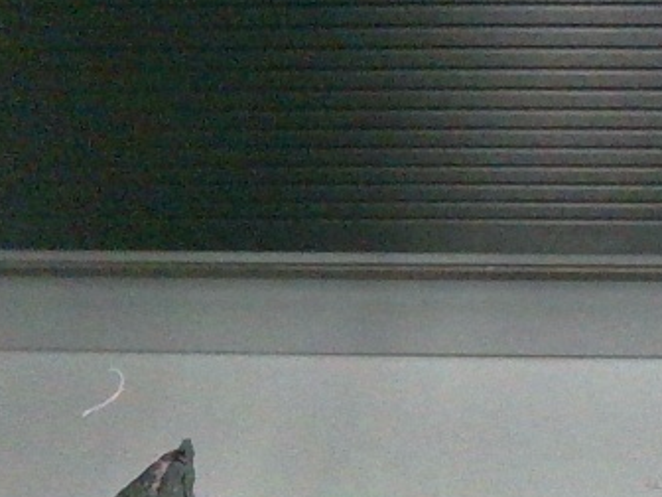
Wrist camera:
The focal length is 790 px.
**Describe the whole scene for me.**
A dark surface with horizontal ridges fills the top of the grainy photo, with a narrow ledge and plain grey bands running below it. On the pale grey area at the bottom left there is a thin, curved white mark or strand, and a dark, rough pointed shape pokes in from the bottom edge.

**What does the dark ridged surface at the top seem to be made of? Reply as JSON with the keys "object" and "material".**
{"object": "dark ridged surface", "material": "metal or plastic"}

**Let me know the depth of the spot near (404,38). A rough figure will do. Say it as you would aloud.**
Eight hundred fifteen millimetres.

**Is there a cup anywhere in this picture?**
No, there is no cup in view.

